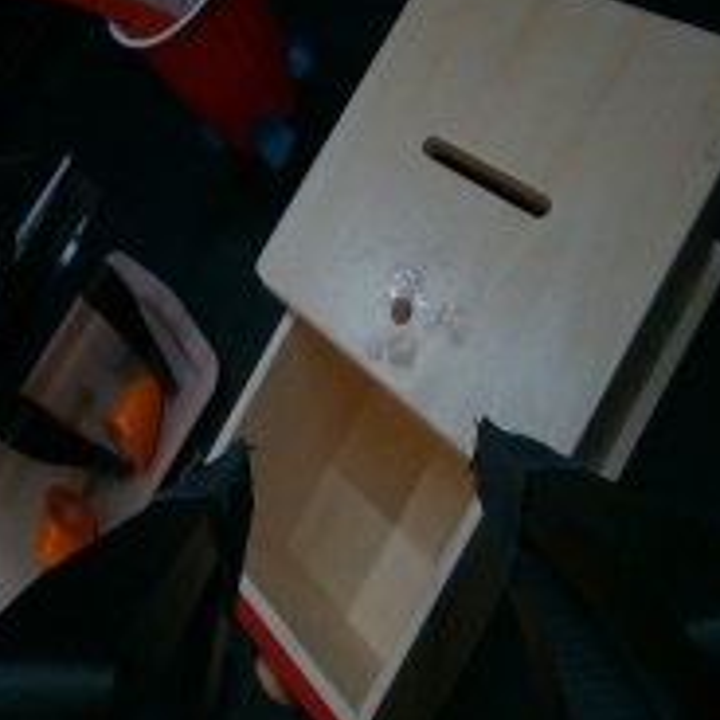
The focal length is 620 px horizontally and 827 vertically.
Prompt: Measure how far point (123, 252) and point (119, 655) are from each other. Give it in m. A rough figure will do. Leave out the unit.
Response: 0.48

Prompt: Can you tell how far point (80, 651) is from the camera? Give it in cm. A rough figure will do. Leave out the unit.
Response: 7

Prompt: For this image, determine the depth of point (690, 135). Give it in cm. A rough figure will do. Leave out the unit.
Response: 23

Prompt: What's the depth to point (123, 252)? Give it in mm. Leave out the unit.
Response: 507

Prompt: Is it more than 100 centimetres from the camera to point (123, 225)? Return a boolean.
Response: False

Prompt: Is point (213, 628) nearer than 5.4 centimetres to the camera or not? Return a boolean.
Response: False

